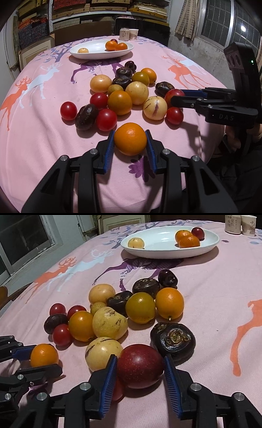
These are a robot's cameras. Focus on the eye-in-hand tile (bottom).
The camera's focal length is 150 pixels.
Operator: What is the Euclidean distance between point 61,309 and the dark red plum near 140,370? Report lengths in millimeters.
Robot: 183 mm
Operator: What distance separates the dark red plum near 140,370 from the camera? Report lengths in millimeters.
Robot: 108 mm
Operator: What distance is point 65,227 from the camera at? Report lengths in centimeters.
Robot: 122.5 cm
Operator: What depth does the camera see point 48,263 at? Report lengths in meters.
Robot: 1.219 m
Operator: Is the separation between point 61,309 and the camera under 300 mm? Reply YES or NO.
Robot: YES
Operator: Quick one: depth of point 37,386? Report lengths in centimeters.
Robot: 14.5 cm
